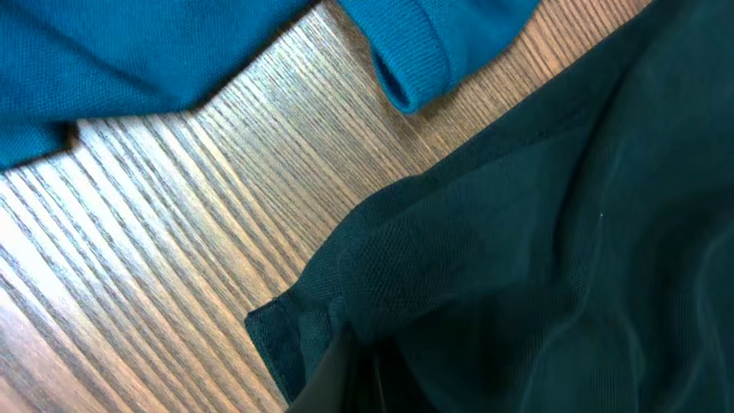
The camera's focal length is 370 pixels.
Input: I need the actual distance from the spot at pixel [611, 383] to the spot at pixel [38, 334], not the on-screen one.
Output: Best guess: 24.0 centimetres.
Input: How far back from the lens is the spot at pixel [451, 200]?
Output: The spot at pixel [451, 200] sits about 14.1 centimetres away.
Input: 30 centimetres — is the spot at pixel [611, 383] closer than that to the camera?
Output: yep
